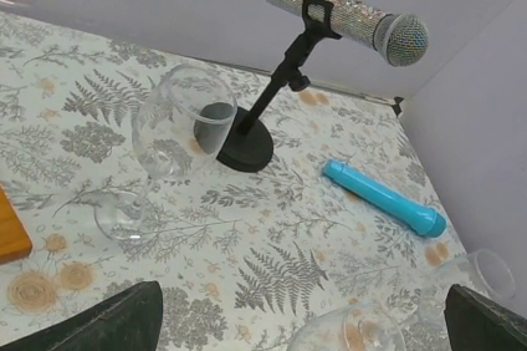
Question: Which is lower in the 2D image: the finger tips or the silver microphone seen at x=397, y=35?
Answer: the finger tips

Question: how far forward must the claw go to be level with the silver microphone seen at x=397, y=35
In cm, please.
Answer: 37.2

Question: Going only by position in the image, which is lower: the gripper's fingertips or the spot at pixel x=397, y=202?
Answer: the gripper's fingertips

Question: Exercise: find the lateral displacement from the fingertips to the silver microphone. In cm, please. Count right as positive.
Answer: +8.6

